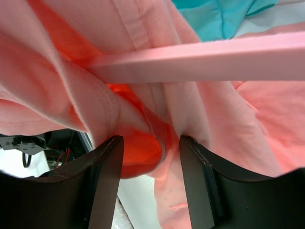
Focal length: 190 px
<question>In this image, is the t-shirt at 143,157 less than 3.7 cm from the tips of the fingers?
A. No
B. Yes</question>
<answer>B</answer>
